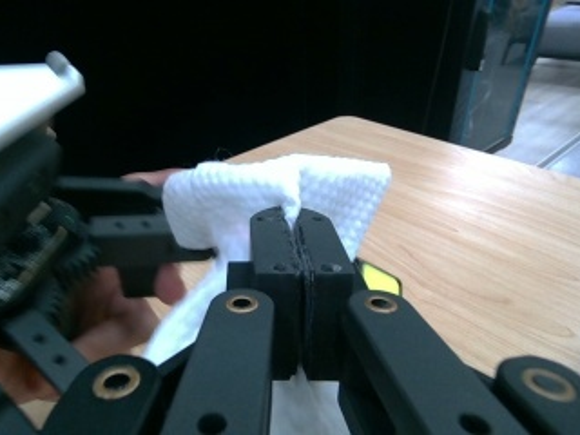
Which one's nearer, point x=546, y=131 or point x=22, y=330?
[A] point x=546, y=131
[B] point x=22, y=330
[B] point x=22, y=330
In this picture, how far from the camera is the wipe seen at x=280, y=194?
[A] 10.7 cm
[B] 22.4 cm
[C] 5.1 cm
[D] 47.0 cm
[A] 10.7 cm
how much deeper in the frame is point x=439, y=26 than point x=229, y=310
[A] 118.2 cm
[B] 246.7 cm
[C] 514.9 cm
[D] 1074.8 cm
[A] 118.2 cm
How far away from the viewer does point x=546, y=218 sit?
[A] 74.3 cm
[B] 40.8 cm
[B] 40.8 cm
